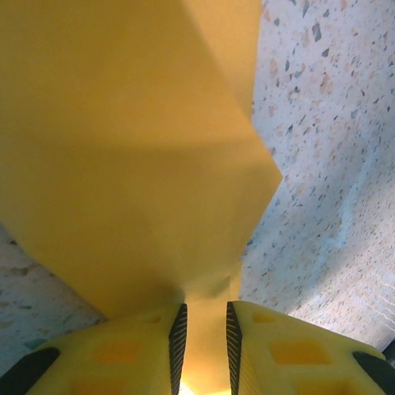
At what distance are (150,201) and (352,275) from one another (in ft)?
0.533

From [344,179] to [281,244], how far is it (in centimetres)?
3.9

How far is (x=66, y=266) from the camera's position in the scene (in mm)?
63

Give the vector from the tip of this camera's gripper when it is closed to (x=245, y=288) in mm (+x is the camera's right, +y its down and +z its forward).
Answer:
(15, -2, 20)

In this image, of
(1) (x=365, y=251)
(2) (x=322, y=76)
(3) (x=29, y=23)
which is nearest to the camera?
(3) (x=29, y=23)

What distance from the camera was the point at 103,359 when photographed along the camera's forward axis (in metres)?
0.061

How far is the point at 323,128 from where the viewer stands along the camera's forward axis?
4.00 inches

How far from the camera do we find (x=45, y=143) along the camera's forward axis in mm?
50

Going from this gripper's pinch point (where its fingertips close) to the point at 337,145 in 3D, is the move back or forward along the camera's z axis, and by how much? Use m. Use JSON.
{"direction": "forward", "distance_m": 0.019}

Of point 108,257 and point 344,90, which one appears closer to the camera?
point 108,257

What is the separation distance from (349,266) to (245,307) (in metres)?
0.121

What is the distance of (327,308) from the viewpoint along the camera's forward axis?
0.185m

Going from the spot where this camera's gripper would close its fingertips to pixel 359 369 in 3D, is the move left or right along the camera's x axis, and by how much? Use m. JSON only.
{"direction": "right", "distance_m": 0.027}

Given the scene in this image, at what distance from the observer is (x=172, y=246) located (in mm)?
77

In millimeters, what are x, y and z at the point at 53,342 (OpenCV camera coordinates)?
(-30, 30, 66)

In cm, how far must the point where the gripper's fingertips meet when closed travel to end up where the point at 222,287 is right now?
1.1

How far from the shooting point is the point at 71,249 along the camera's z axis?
0.061 metres

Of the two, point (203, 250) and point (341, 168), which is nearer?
point (203, 250)

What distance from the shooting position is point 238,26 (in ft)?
0.211

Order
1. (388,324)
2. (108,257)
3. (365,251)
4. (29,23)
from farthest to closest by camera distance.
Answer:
(388,324)
(365,251)
(108,257)
(29,23)

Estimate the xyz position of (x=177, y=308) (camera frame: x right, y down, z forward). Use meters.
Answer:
(-0.005, 0.029, 0.082)

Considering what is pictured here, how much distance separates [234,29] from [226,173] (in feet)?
0.104

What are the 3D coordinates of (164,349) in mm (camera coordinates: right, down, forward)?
(-7, 32, 67)

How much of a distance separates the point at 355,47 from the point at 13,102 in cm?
9.3

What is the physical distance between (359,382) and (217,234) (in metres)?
0.045

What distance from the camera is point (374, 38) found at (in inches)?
3.91
